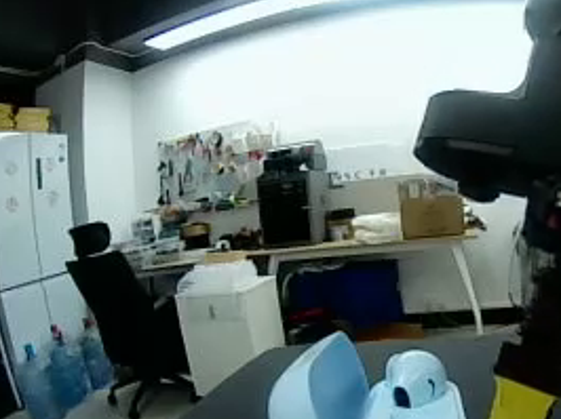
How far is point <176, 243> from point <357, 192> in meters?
Approx. 1.43 meters.
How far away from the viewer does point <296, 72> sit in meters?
Approx. 3.39 meters.
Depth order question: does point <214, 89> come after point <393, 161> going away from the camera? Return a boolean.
True
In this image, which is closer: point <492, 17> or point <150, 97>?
Point <492, 17>.
